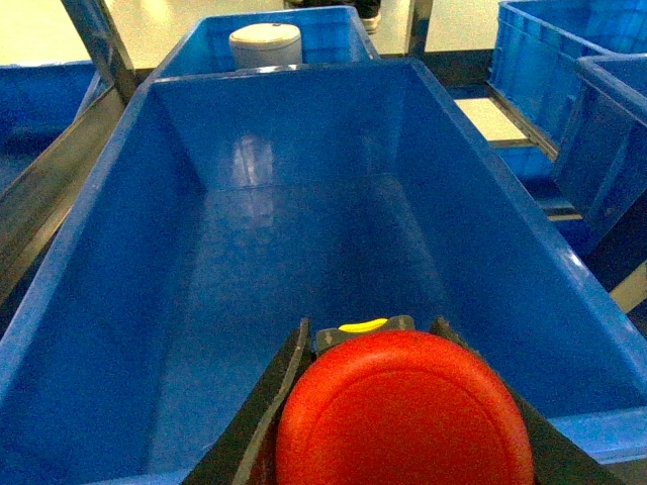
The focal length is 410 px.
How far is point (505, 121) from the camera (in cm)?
89.2
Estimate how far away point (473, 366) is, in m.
0.069
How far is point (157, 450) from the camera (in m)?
0.349
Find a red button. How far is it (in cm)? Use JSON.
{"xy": [404, 414], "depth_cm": 6.2}
